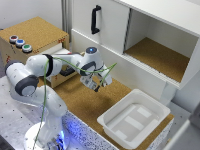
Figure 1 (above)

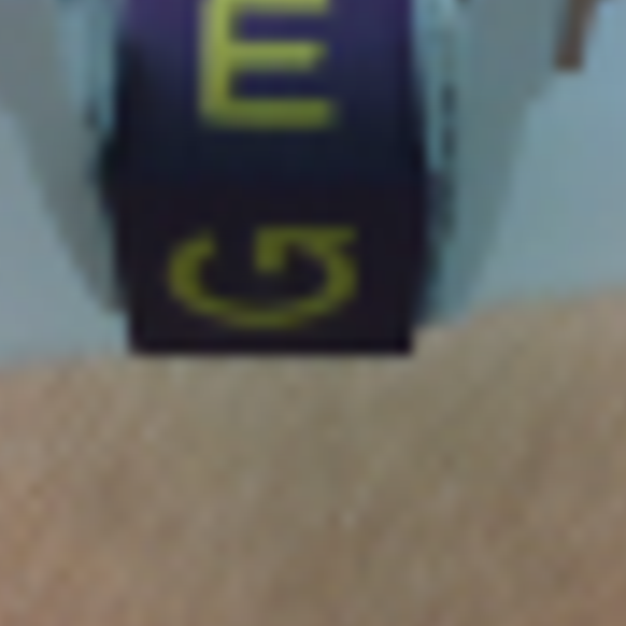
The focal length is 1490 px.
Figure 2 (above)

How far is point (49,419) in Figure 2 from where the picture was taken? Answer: approximately 39.3cm
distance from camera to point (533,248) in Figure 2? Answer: approximately 43.0cm
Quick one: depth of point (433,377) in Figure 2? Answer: approximately 39.6cm
